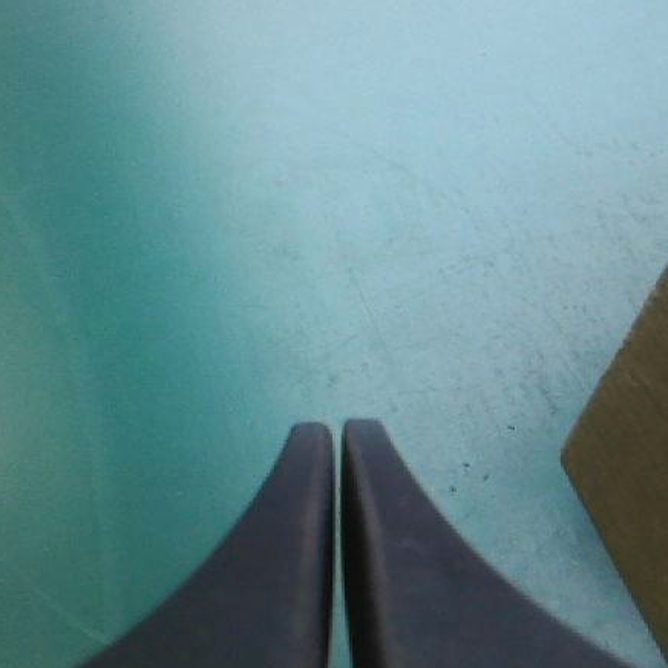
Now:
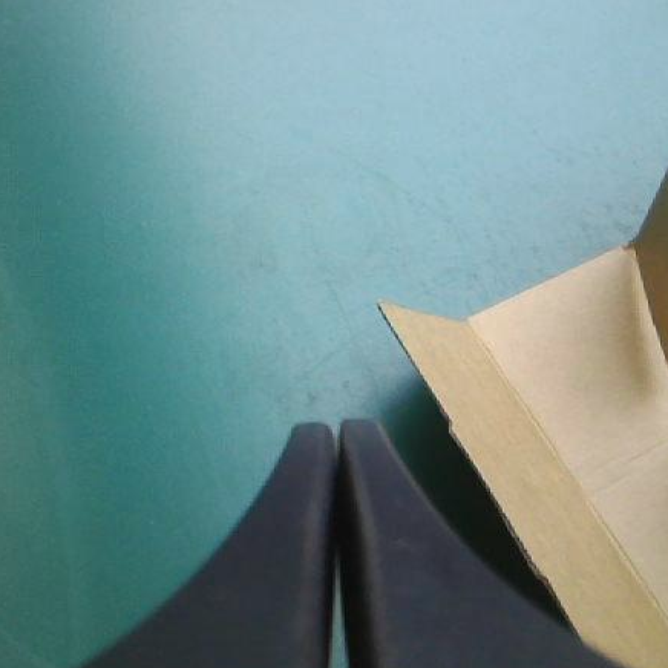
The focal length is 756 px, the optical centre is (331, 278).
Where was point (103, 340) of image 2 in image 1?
[135, 323]
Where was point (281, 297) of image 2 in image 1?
[304, 284]
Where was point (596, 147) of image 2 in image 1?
[615, 140]
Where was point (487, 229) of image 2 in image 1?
[506, 218]
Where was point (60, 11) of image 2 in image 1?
[98, 13]
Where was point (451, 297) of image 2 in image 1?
[468, 284]
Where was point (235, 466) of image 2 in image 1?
[258, 442]
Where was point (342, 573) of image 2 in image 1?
on the gripper
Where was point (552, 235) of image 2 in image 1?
[569, 224]
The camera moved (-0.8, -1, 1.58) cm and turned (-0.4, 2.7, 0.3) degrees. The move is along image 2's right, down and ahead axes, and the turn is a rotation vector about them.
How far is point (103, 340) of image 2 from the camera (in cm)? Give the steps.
Match in image 1: (135, 323)
Lens distortion: small
With the camera's turn undone = (135, 323) rotated by (0.4, -2.7, -0.3) degrees = (97, 319)
Shift in y = 319 - 340 = -21 px
Pixels from centre = 319 - 278 = 41 px
Depth = (focal length · move down - pixels from centre · move ahead) / shift = (756 · (-1) - 41 · 1.58) / (-21) = (-756 - 64.78) / (-21) = -820.78 / (-21) = 39.1 cm
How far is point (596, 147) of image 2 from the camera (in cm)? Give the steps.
Match in image 1: (615, 140)
Lens distortion: small
With the camera's turn undone = (615, 140) rotated by (0.4, -2.7, -0.3) degrees = (575, 135)
Shift in x = 575 - 596 = -21 px
Pixels from centre = 575 - 331 = 244 px
Depth = (focal length · move right - pixels from centre · move ahead) / shift = (756 · (-0.8) - 244 · 1.58) / (-21) = (-604.8 - 385.52) / (-21) = -990.32 / (-21) = 47.2 cm
